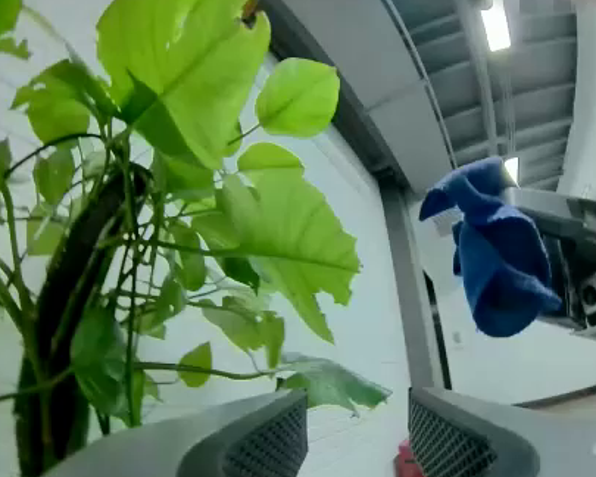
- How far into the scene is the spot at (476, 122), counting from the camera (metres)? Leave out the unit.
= 1.86
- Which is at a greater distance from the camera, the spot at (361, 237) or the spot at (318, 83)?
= spot at (361, 237)
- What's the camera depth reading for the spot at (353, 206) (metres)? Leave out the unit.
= 1.80
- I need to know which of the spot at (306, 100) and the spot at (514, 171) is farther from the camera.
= spot at (514, 171)
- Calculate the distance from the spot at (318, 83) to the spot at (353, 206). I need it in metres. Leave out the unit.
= 1.60
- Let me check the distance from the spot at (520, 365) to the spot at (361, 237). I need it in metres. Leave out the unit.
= 2.77
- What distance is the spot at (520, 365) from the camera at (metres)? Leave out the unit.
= 1.60
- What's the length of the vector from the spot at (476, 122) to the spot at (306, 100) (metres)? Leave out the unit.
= 2.68
